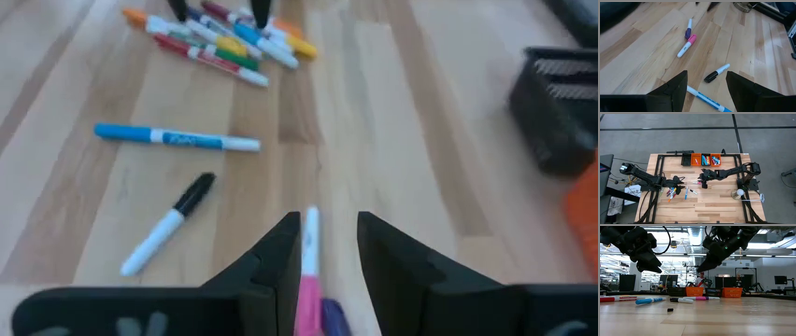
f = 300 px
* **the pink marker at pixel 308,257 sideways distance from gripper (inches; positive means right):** -0.2
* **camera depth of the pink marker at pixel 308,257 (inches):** 7.8
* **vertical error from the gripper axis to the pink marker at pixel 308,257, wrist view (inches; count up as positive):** -2.7
